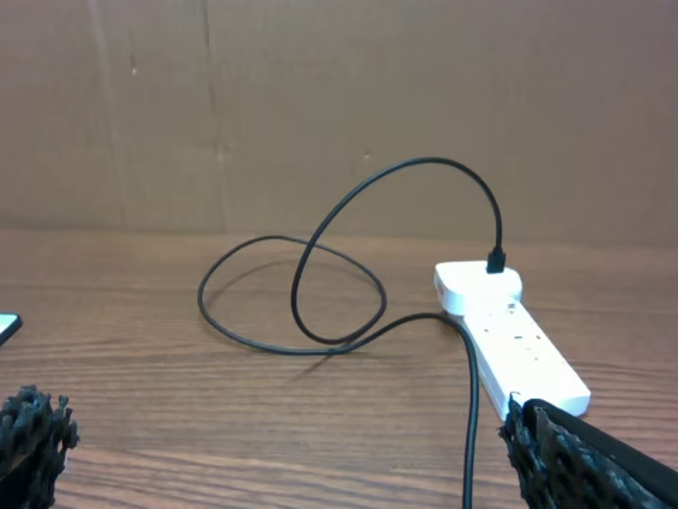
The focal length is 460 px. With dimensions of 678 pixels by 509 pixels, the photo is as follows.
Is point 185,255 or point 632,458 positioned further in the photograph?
point 185,255

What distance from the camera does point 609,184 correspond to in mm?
599

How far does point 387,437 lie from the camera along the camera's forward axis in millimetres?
324

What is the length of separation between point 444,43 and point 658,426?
0.420 metres

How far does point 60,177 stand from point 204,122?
0.233 meters

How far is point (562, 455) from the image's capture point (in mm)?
84

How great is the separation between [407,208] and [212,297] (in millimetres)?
284

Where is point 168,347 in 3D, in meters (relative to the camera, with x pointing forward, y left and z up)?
(0.407, 0.156, -0.085)

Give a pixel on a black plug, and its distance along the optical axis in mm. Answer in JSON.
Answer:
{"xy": [497, 262], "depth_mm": 425}

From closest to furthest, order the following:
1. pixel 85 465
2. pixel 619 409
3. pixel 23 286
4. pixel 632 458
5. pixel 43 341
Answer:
1. pixel 632 458
2. pixel 85 465
3. pixel 619 409
4. pixel 43 341
5. pixel 23 286

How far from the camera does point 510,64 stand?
1.771 ft

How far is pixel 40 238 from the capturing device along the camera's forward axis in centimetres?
62.1

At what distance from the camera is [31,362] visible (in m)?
0.381

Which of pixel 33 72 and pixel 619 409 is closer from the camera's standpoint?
pixel 619 409

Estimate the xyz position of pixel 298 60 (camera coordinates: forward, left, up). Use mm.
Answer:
(541, 49, 231)

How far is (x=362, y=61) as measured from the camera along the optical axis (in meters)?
0.540

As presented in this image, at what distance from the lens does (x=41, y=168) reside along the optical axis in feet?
1.990

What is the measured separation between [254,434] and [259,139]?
0.383 m
